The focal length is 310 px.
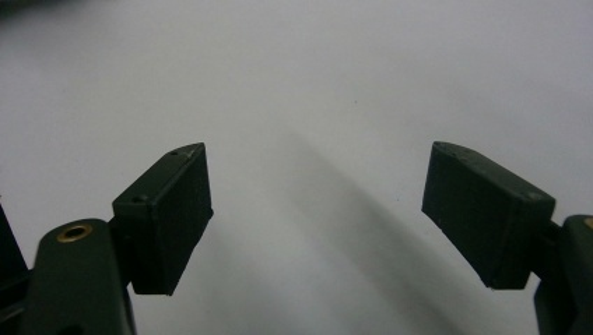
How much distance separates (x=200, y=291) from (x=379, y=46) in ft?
0.534

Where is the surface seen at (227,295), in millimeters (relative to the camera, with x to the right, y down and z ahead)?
(-31, 58, 136)

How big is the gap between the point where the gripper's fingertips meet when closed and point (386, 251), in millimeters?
46

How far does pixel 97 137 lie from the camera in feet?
0.630

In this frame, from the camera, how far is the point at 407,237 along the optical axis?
131 millimetres

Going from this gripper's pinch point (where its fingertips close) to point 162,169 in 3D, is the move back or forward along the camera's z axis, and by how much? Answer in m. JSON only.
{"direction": "back", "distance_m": 0.029}

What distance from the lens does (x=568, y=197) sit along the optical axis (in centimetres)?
12.4

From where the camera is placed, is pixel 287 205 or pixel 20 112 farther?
pixel 20 112

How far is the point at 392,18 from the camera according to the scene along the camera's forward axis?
7.29 inches

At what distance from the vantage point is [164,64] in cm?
20.7

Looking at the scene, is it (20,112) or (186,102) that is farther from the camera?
(20,112)

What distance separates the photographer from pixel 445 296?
11.8cm

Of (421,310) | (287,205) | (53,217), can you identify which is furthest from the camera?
(53,217)

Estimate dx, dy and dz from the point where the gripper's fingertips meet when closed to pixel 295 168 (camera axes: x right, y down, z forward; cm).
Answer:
(-0.9, -0.6, 4.3)

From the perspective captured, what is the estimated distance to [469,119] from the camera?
148mm

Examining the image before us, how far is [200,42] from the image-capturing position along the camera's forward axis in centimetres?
21.0

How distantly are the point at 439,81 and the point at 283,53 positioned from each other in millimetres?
93

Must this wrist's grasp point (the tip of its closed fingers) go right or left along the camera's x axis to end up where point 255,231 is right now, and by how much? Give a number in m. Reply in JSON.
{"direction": "left", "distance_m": 0.028}

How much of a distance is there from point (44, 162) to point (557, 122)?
0.939 feet

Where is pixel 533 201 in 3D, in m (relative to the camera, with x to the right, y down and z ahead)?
(0.053, 0.008, 0.067)

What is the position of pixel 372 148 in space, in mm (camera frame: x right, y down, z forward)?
(38, -9, 152)

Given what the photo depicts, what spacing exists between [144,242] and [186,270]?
0.271 ft

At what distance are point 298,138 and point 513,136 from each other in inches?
4.03

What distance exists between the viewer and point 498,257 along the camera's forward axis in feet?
0.243

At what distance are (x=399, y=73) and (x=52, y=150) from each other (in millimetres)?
220

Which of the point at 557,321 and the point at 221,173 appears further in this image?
the point at 221,173

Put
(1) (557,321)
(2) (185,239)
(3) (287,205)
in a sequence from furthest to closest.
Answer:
(3) (287,205)
(2) (185,239)
(1) (557,321)
